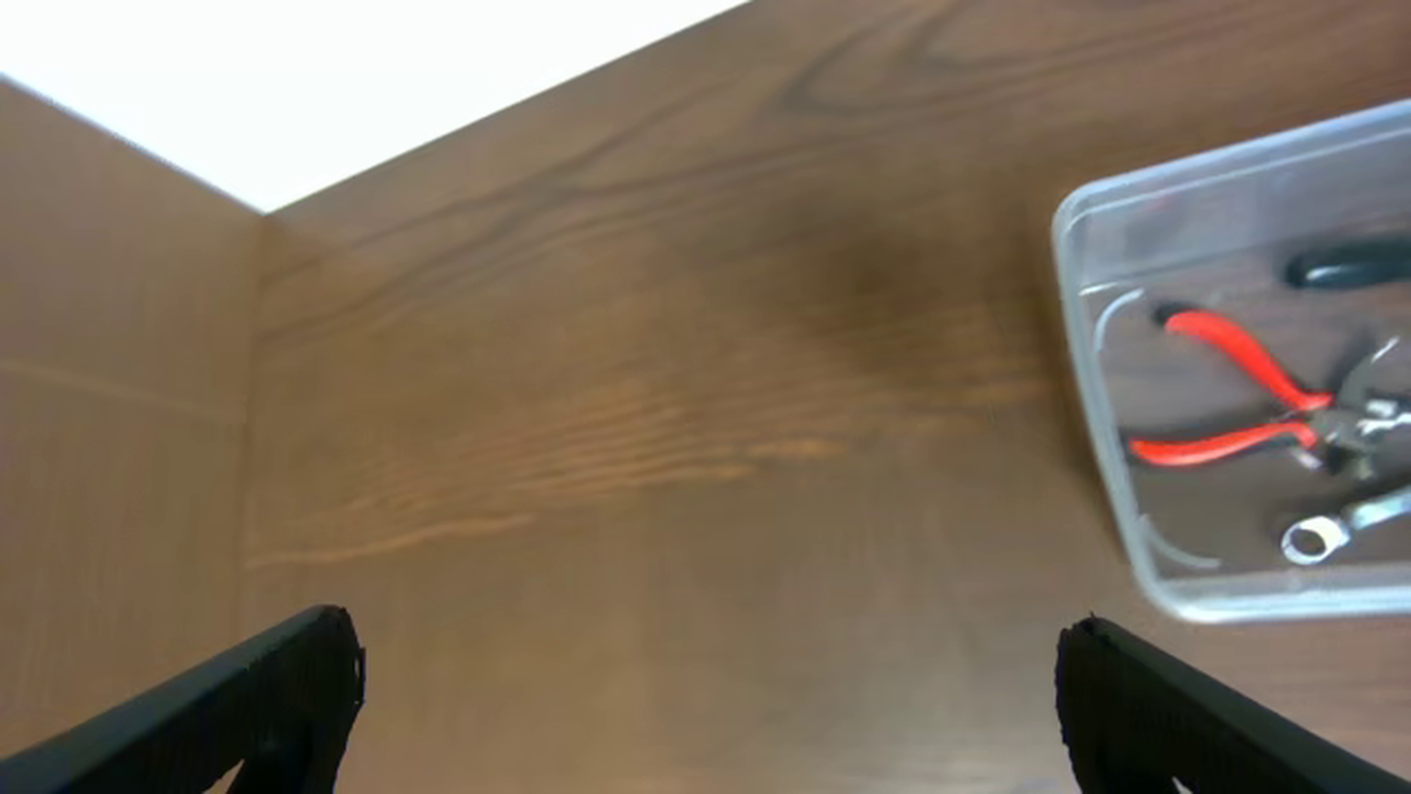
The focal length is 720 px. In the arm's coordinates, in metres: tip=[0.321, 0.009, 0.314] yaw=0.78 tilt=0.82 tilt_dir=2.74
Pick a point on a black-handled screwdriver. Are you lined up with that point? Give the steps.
Black-handled screwdriver: at (1359, 263)
Where the gripper would land if it went straight down: (927, 621)
Offset right in the image: about 0.212 m
Offset up in the image: about 0.164 m
Image right, in the arm's axes = (cos(yaw), sin(yaw)) = (cos(0.78), sin(0.78)) = (0.711, 0.703)
Image up, in the arm's axes = (-sin(yaw), cos(yaw)) = (-0.703, 0.711)
Move = offset right * image right + offset up * image up = 0.212 * (0.711, 0.703) + 0.164 * (-0.703, 0.711) = (0.035, 0.266) m
Goal = tip + move = (0.321, 0.009) + (0.035, 0.266) = (0.356, 0.275) m
Distance to move = sqrt(0.035^2 + 0.266^2) = 0.268 m
Lined up (within 0.02 m)? 0.268 >= 0.02, so no
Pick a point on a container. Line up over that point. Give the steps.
Container: at (1182, 232)
Where the gripper would land if it went straight down: (927, 621)
Offset right in the image: about 0.138 m
Offset up in the image: about 0.183 m
Image right, in the arm's axes = (cos(yaw), sin(yaw)) = (cos(0.78), sin(0.78)) = (0.711, 0.703)
Image up, in the arm's axes = (-sin(yaw), cos(yaw)) = (-0.703, 0.711)
Move = offset right * image right + offset up * image up = 0.138 * (0.711, 0.703) + 0.183 * (-0.703, 0.711) = (-0.031, 0.227) m
Goal = tip + move = (0.321, 0.009) + (-0.031, 0.227) = (0.290, 0.236) m
Distance to move = sqrt((-0.031)^2 + 0.227^2) = 0.229 m
Lined up to begin with (within 0.02 m)? 0.229 >= 0.02, so no
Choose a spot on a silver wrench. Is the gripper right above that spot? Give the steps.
Silver wrench: at (1319, 532)
Where the gripper would land if it went straight down: (927, 621)
Offset right in the image: about 0.179 m
Offset up in the image: about 0.042 m
Image right, in the arm's axes = (cos(yaw), sin(yaw)) = (cos(0.78), sin(0.78)) = (0.711, 0.703)
Image up, in the arm's axes = (-sin(yaw), cos(yaw)) = (-0.703, 0.711)
Move = offset right * image right + offset up * image up = 0.179 * (0.711, 0.703) + 0.042 * (-0.703, 0.711) = (0.098, 0.156) m
Goal = tip + move = (0.321, 0.009) + (0.098, 0.156) = (0.419, 0.165) m
Distance to move = sqrt(0.098^2 + 0.156^2) = 0.184 m
Lined up (within 0.02 m)? 0.184 >= 0.02, so no
